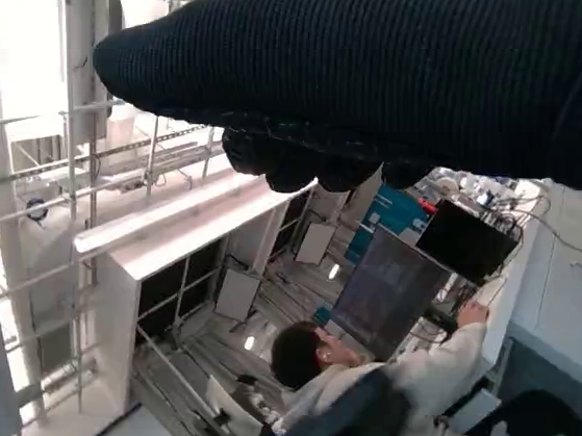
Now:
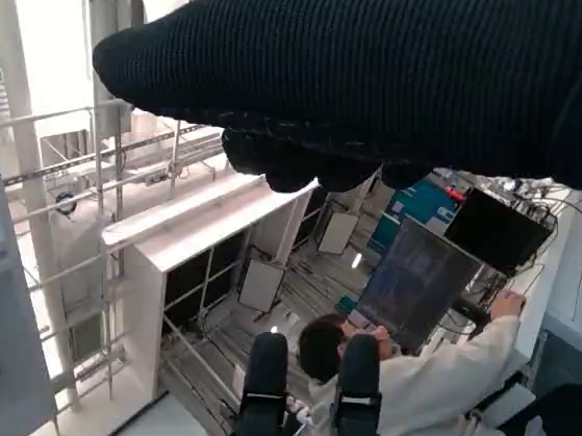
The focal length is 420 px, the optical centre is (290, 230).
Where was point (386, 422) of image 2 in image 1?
hidden
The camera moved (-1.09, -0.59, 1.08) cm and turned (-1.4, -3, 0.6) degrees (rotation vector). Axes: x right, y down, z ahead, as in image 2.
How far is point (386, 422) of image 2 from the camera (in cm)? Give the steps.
Match in image 1: hidden, so can't triangulate
Depth by eye ≈ 84.1 cm
